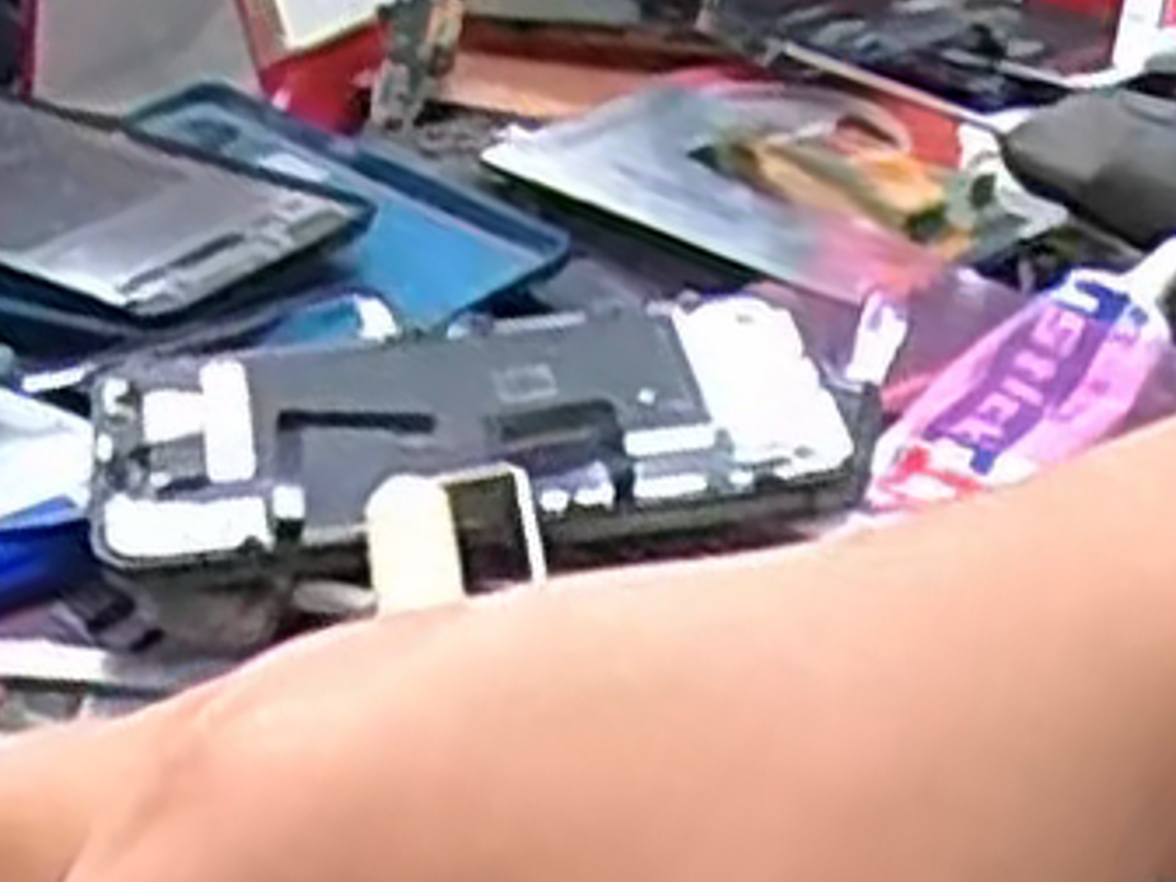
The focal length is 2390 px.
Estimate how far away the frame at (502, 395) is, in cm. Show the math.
Endpoints: (91, 484), (860, 405)
Real span ≈ 15.3 cm
Span in the image = √((860 - 91)² + (484 - 405)²) = 773 px
Distance from the camera = focal length × real span / span in the image = 2390 × 15.3 / 773 = 47.3 cm
